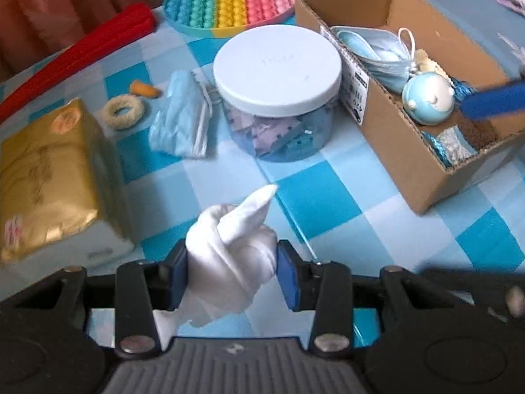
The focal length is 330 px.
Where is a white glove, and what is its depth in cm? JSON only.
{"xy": [227, 261], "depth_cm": 13.3}
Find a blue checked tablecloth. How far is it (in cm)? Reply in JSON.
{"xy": [327, 199], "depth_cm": 25.1}
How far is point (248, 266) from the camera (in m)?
0.138
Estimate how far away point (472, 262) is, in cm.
20.0
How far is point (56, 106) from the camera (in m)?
0.366
